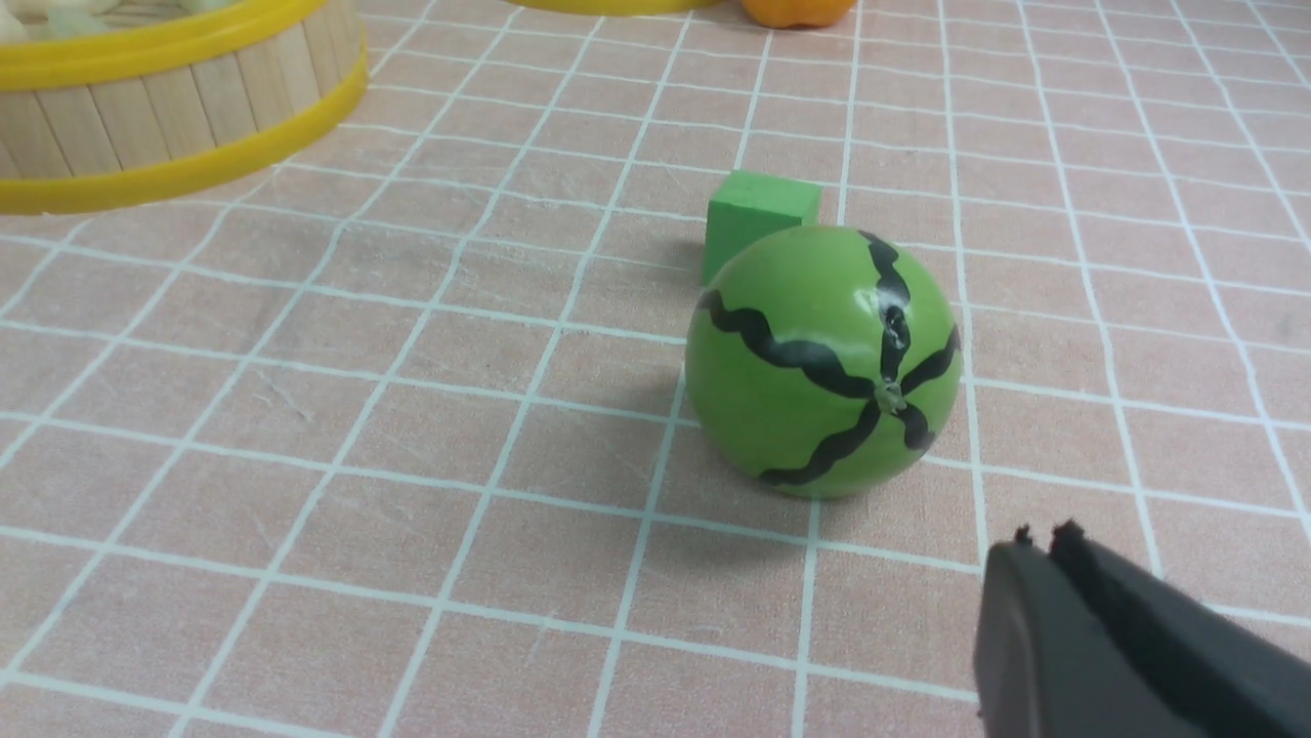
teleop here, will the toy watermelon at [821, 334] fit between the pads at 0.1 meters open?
yes
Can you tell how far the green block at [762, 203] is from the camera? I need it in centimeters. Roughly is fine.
33
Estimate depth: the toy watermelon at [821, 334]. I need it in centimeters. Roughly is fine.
23
